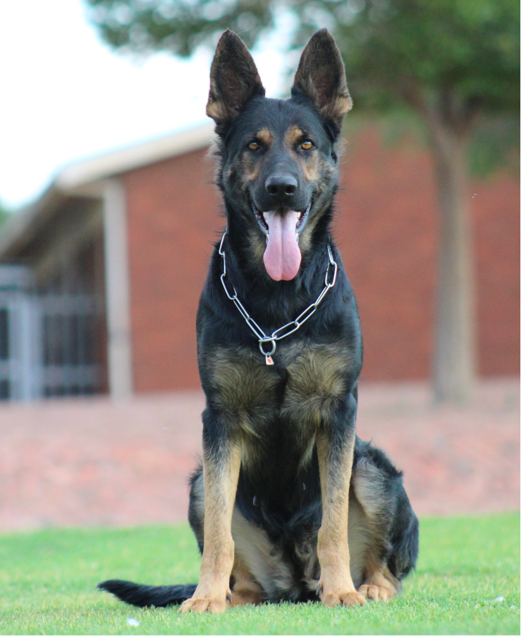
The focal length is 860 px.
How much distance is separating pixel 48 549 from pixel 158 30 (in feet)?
26.7

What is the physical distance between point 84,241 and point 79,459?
47.6 feet

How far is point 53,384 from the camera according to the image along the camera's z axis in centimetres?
2488

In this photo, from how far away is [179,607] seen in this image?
421 cm

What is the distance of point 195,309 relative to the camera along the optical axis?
21.8 metres

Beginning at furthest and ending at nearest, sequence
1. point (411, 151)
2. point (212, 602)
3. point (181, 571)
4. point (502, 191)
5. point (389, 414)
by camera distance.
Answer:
point (502, 191), point (411, 151), point (389, 414), point (181, 571), point (212, 602)

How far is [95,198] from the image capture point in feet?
73.9

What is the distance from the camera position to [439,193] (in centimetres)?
1499

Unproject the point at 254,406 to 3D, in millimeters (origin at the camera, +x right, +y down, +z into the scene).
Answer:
(-31, 426, 4148)

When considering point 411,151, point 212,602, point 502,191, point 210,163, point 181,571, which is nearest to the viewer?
point 212,602

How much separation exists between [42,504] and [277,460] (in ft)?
24.1

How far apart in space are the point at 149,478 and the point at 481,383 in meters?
12.6

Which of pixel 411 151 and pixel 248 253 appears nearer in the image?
pixel 248 253

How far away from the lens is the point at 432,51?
41.2ft

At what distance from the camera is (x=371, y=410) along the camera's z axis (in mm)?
15047

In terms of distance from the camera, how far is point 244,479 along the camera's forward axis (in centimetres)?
443

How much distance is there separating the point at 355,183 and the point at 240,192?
61.6 feet

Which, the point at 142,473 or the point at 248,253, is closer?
the point at 248,253

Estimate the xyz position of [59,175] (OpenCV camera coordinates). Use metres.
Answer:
(-4.78, -3.38, 20.39)

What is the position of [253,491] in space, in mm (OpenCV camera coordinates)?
(-36, 905, 4461)

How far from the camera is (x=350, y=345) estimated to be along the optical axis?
13.7 ft

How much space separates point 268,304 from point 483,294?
20.0 metres

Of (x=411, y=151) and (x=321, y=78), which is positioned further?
(x=411, y=151)
